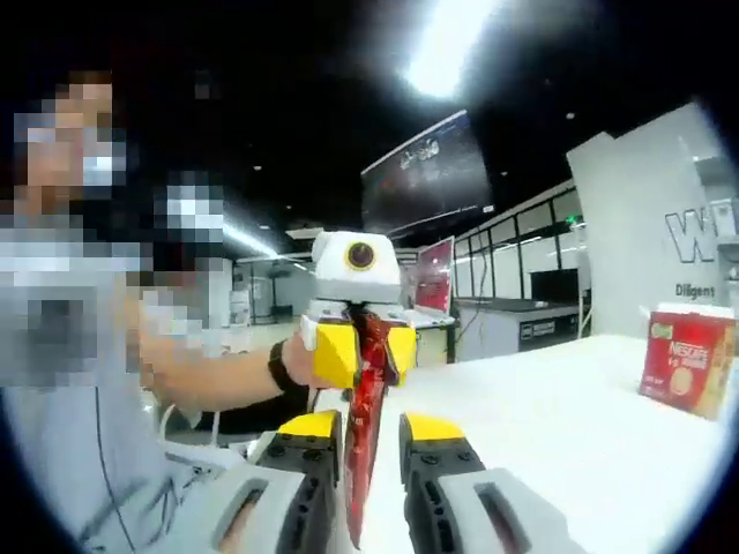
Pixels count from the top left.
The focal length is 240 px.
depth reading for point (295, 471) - 6 centimetres.
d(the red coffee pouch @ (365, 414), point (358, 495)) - 5 centimetres.
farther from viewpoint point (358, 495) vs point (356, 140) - Point (356, 140).
